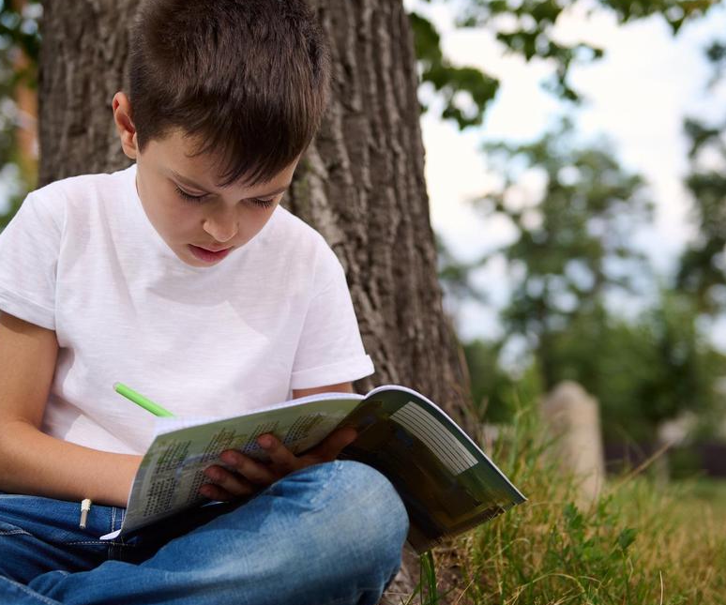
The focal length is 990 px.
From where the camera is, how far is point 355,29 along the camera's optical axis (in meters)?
3.03

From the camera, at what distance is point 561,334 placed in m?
28.3

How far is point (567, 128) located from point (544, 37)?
26129 millimetres

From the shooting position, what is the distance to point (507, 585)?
2440 millimetres

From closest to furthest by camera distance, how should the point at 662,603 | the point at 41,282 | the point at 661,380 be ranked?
1. the point at 41,282
2. the point at 662,603
3. the point at 661,380

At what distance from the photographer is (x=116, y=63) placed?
117 inches

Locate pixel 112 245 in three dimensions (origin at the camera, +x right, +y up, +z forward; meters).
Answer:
(-0.53, 0.12, 2.08)

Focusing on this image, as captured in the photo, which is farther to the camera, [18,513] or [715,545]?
[715,545]

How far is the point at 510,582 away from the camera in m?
2.47

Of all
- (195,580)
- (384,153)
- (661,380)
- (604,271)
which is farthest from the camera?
(604,271)

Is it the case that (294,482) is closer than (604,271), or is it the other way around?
(294,482)

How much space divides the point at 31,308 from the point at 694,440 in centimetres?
1818

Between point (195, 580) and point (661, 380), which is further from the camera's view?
point (661, 380)

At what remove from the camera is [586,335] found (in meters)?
26.5

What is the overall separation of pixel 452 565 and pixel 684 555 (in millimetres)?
1054

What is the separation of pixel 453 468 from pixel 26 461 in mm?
803

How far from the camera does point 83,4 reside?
3.05 m

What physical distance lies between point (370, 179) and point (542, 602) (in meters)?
1.30

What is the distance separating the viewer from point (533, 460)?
3098 millimetres

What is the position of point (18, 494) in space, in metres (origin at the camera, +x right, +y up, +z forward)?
(-0.67, -0.38, 1.95)

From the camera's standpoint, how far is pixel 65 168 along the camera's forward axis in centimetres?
301

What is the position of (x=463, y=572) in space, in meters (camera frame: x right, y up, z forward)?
(0.26, -0.69, 2.54)

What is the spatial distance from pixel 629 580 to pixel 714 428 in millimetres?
17777
